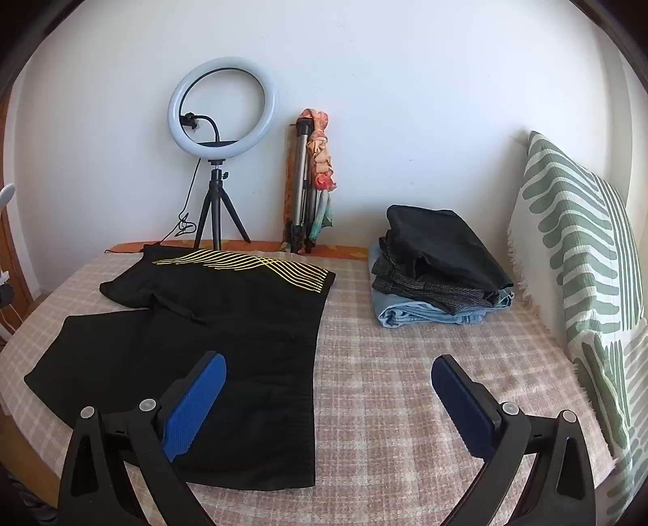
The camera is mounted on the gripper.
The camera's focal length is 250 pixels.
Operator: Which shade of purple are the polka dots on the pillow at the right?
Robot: The pillow has no purple polka dots; it bears a green and white pattern of stripes and waves.
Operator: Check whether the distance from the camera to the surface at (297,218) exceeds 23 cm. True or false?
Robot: true
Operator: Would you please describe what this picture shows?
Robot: Two gripper arms with blue pads extend over a bed with a plaid cover, on which lie a spread-out black garment, a stack of folded clothes, a ring light on a stand and a patterned pillow.
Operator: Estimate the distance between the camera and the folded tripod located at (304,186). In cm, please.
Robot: 48.1 cm
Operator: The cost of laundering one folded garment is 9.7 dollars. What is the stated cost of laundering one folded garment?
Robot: 9.7 dollars
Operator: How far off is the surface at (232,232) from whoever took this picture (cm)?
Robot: 61.1 cm
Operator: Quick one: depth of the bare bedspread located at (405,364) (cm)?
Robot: 29.7 cm
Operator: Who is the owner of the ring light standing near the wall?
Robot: The photo does not reveal who owns the ring light.
